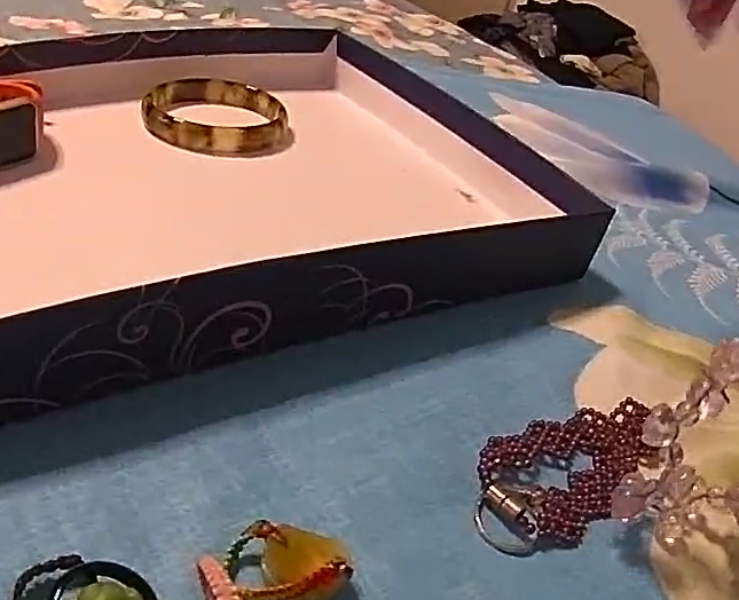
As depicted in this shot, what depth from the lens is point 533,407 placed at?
0.654 ft

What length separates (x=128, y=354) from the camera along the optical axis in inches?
6.08

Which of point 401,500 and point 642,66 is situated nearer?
point 401,500

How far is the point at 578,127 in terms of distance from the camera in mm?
439

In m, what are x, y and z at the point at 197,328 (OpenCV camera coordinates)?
(-0.040, 0.006, 0.163)

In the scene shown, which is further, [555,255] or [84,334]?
[555,255]

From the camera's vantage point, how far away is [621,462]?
19.1 cm

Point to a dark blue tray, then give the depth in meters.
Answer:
(126, 348), 0.153 meters

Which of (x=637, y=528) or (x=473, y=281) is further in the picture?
(x=473, y=281)

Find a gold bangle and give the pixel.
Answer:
(217, 116)

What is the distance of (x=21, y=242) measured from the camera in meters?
0.199

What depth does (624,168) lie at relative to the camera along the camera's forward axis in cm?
39.8

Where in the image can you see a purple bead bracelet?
[567,457]

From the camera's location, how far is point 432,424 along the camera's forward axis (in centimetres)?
18.2

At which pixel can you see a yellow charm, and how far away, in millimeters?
[300,559], 129 millimeters

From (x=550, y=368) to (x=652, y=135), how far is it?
13.80 inches

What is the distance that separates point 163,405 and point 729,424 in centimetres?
18.9

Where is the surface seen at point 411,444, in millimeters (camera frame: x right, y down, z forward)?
(11, 36, 174)

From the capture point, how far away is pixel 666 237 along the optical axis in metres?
0.339

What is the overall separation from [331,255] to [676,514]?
117 mm

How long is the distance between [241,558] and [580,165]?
12.26 inches
